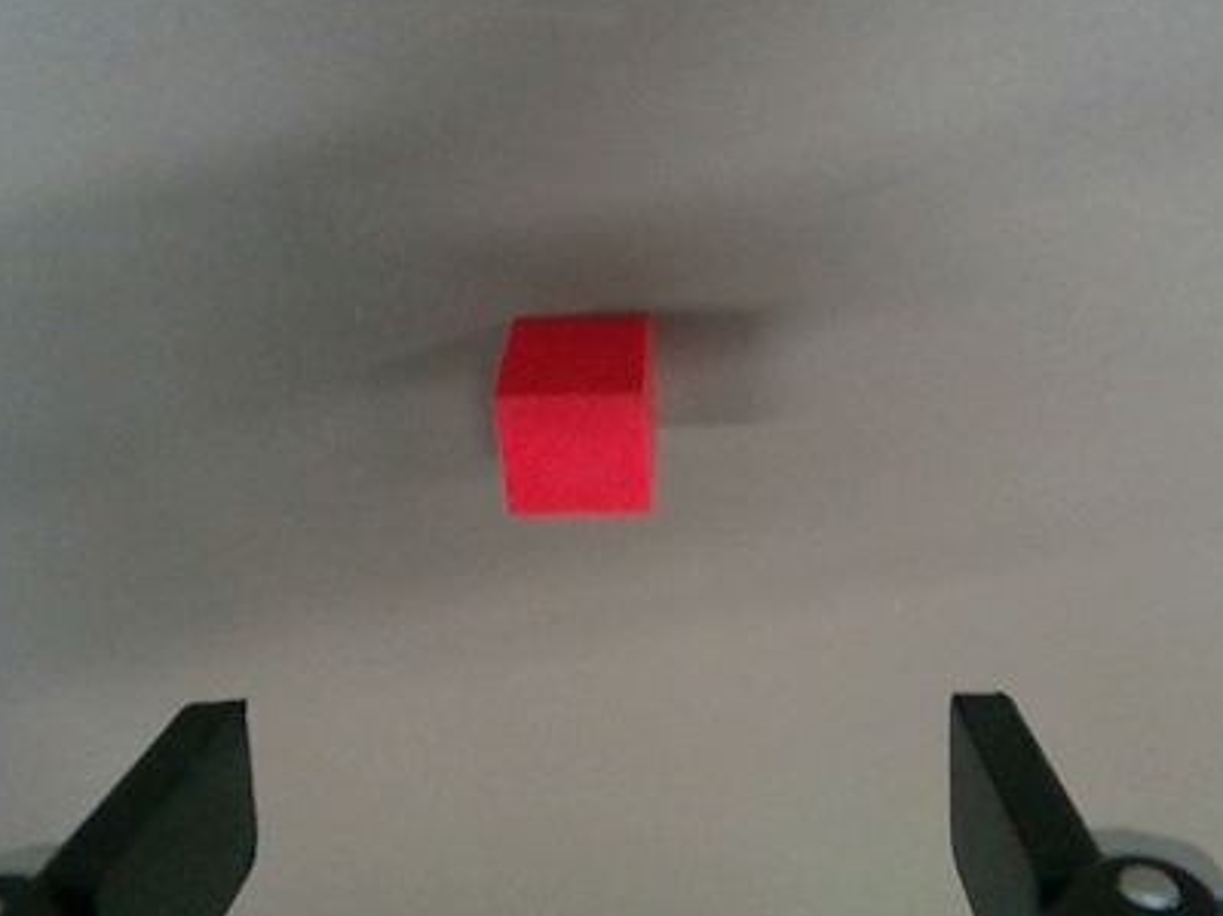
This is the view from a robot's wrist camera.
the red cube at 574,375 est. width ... 4 cm
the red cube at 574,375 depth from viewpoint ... 28 cm
